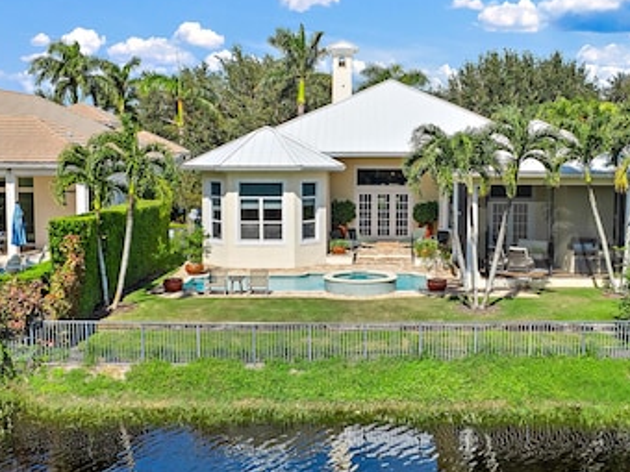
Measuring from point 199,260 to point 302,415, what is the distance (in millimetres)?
12833

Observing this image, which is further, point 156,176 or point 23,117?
point 23,117

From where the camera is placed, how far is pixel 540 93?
5066cm

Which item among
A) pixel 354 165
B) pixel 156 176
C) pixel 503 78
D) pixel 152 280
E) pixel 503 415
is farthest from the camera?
pixel 503 78

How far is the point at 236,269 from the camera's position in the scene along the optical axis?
27220mm

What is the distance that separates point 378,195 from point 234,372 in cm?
1563

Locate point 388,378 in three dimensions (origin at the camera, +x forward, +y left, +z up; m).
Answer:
(16.07, -1.45, -2.82)

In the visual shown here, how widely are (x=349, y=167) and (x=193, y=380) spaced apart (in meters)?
15.9

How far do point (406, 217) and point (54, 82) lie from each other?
28094 mm

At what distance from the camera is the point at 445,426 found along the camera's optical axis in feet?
49.1

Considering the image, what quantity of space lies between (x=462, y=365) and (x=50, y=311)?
28.3 ft

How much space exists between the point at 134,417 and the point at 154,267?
1173 centimetres

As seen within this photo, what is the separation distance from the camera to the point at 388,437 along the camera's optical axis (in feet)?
47.5

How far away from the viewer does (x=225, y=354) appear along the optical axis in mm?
16930

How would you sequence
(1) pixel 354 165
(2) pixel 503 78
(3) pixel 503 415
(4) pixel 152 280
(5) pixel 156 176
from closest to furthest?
(3) pixel 503 415 < (5) pixel 156 176 < (4) pixel 152 280 < (1) pixel 354 165 < (2) pixel 503 78

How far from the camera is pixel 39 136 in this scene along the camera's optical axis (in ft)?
92.2

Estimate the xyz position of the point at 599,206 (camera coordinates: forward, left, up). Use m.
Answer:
(26.52, -9.51, 0.99)

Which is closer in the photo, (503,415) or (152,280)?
(503,415)

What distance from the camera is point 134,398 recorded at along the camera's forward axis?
52.8 feet

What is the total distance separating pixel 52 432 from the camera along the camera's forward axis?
604 inches

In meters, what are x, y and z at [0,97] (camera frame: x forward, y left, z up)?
(32.17, 11.90, 5.31)

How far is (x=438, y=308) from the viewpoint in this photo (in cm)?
2085

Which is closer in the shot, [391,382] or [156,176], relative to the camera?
[391,382]
